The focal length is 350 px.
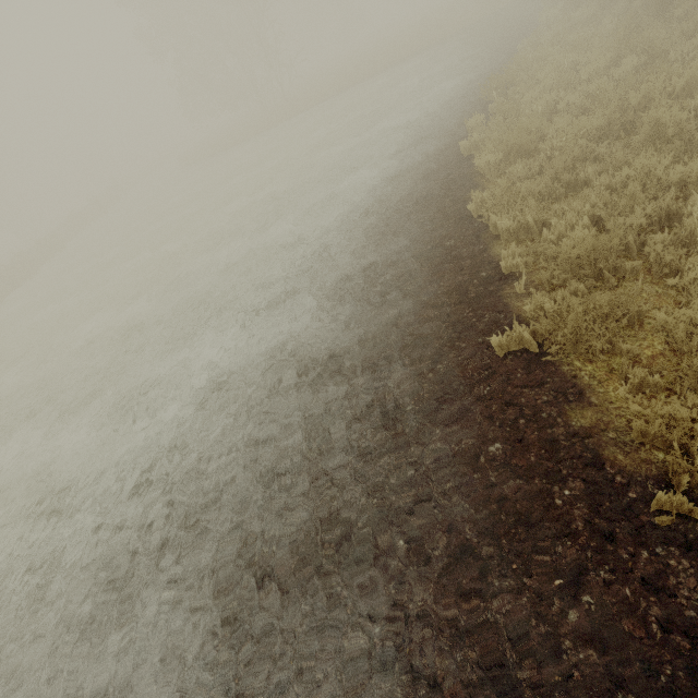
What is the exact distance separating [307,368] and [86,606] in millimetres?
3933

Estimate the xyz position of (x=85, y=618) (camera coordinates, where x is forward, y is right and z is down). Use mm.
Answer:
(4055, -3060, 3136)

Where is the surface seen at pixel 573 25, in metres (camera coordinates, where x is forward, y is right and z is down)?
(10.98, 7.05, -10.18)

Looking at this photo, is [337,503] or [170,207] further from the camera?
[170,207]

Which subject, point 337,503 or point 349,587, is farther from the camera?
point 337,503

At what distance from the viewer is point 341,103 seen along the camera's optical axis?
878 inches

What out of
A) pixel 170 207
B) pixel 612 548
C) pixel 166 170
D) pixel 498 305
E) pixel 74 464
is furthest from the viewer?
pixel 166 170

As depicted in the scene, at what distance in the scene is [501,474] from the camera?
10.4 feet

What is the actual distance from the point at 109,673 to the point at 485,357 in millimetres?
5145

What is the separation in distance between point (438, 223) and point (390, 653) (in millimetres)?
6404

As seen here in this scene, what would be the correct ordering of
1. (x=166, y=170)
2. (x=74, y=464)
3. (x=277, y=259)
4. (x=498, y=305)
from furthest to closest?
1. (x=166, y=170)
2. (x=277, y=259)
3. (x=74, y=464)
4. (x=498, y=305)

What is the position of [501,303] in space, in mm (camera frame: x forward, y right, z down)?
(4594, 2003, -596)

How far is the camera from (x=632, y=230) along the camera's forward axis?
165 inches

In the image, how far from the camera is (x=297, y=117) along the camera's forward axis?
26.2m

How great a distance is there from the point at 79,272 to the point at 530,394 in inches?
998

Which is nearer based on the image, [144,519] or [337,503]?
[337,503]

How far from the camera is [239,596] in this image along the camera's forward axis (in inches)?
136

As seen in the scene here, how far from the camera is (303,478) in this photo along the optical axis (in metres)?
4.09

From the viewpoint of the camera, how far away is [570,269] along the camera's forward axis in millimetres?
4270

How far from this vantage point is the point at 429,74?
16891mm

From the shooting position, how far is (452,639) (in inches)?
101
